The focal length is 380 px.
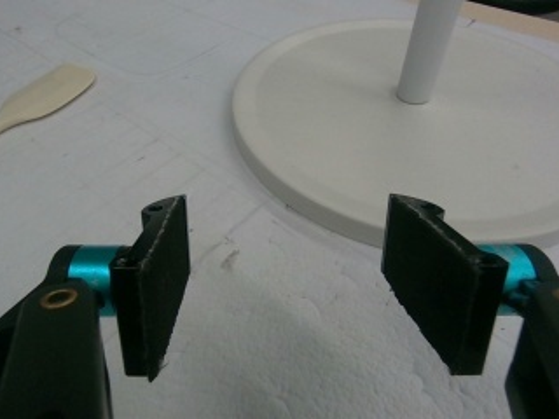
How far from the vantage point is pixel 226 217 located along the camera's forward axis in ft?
0.57

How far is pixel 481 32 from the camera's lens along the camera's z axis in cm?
26.6

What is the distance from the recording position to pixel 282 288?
149 mm

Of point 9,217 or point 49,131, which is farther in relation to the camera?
point 49,131

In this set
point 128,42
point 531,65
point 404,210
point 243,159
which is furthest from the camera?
point 128,42

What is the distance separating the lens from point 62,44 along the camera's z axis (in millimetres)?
288

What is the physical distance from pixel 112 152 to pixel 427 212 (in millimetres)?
171

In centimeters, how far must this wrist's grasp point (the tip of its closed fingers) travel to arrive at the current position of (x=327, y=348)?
5.0

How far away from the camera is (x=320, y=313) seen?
0.14m

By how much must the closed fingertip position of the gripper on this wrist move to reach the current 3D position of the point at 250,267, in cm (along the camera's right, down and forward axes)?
(-1.1, 1.8, 4.2)

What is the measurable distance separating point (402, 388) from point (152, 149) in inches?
6.38

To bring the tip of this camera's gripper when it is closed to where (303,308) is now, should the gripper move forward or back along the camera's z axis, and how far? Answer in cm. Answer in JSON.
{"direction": "forward", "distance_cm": 3.2}

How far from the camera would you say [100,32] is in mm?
301

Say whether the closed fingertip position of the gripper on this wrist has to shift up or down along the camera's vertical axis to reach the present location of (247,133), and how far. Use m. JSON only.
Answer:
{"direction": "up", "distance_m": 0.046}

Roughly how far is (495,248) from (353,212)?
0.267 feet

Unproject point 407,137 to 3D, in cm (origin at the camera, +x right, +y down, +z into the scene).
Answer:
(6.2, -3.6, 19.2)

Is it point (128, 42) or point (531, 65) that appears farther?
point (128, 42)

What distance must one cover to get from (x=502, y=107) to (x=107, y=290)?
8.47 inches

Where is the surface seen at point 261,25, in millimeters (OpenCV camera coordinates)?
(-15, -148, 304)

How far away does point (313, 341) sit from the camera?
0.14m

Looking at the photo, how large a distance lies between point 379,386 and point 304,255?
56mm

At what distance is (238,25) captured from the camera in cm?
30.4

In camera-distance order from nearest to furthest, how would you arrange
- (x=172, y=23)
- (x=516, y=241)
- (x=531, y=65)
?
(x=516, y=241)
(x=531, y=65)
(x=172, y=23)

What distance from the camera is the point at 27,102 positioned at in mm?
231

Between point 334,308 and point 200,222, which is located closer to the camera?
point 334,308

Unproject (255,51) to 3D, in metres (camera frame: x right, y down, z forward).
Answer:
(-0.017, -0.114, 0.273)

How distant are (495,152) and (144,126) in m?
0.18
